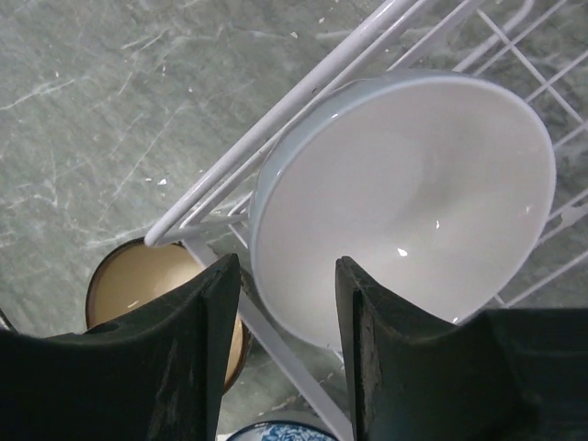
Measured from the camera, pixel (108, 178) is 28.7 cm away.
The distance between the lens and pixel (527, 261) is 22.7 cm.
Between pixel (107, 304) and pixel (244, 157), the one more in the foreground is pixel (244, 157).
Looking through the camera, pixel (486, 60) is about 21.9 cm away.
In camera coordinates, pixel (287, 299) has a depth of 14.7 cm.
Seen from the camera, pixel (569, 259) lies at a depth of 22.1 cm.
